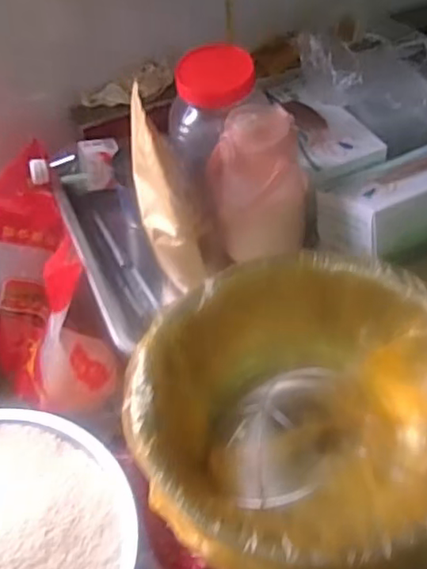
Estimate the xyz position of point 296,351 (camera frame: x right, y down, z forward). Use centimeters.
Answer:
(9.8, 8.2, 66.3)

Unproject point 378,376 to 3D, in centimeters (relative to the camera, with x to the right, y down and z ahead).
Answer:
(19.2, 10.9, 65.2)

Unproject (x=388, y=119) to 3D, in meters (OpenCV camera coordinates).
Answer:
(0.238, -0.213, 0.819)

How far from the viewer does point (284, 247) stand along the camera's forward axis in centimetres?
77.9

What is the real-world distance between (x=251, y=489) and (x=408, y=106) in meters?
0.57

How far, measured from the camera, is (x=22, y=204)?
83.0 centimetres

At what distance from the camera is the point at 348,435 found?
2.024ft

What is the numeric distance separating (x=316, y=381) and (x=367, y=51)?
479 mm

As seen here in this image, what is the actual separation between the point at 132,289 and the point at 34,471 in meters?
0.32

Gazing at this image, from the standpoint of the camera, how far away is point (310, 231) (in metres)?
0.78

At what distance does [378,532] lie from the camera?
447mm

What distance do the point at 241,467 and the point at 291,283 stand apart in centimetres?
21.7

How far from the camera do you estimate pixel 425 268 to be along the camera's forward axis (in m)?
0.73

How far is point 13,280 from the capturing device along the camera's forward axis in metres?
0.90

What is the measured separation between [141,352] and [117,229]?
0.37 meters

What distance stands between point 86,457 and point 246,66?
23.23 inches

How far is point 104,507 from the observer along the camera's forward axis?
808 mm

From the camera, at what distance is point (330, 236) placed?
0.74 meters
